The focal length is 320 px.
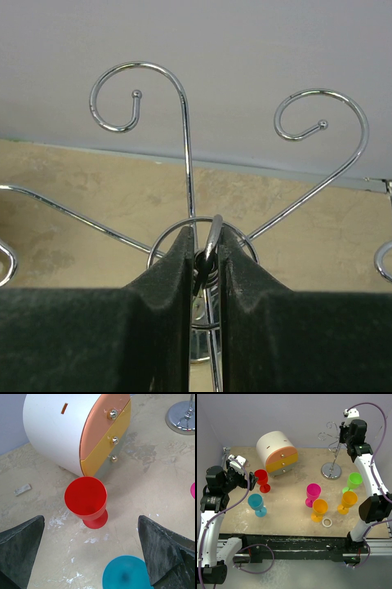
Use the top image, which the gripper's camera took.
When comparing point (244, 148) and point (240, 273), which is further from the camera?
point (244, 148)

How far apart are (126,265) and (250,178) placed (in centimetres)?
24.7

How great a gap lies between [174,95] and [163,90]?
0.017m

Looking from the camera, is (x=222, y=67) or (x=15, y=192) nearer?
(x=222, y=67)

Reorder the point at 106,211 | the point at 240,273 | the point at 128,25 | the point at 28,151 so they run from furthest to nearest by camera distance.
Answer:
1. the point at 28,151
2. the point at 106,211
3. the point at 128,25
4. the point at 240,273

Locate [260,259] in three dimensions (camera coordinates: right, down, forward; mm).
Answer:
(99, 97, 489)

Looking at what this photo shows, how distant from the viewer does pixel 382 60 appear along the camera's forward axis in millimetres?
352

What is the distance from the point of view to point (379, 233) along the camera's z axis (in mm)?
515

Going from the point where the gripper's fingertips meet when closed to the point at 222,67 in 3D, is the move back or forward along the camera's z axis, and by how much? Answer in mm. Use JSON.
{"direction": "forward", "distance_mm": 238}

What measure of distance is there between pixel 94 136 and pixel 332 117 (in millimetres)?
375

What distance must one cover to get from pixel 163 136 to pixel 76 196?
17.1 centimetres

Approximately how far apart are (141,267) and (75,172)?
0.196 metres

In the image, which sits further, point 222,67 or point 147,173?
point 147,173

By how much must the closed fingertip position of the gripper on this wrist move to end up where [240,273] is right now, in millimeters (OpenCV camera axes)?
(8, 4, -57)

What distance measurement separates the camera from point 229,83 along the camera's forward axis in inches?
16.12

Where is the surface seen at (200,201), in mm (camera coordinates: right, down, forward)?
(8, 9, 525)

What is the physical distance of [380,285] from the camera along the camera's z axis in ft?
1.575

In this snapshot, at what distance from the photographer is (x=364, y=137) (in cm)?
47.2

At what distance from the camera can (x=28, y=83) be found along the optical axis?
1.474 ft

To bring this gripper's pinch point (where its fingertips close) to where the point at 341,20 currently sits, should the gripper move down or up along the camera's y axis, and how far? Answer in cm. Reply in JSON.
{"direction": "up", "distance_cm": 19.5}

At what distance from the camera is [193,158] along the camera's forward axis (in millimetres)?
577

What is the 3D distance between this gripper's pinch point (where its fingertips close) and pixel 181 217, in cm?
36.5

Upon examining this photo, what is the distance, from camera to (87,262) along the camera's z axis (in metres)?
0.477

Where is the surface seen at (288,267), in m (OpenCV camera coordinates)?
(0.143, 0.110, 0.486)

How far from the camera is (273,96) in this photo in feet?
1.383

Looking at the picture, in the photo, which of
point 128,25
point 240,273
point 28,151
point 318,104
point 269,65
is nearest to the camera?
point 240,273

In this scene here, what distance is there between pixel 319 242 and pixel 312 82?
0.249m
